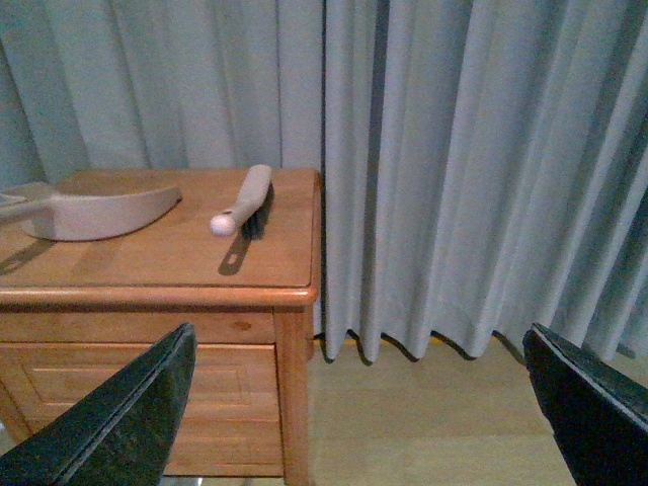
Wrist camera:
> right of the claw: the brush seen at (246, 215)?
No
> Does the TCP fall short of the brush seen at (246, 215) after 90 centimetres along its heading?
No
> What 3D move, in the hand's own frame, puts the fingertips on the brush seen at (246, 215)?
Left by 10.4 centimetres / down by 14.4 centimetres / forward by 37.3 centimetres
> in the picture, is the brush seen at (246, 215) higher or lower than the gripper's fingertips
Higher
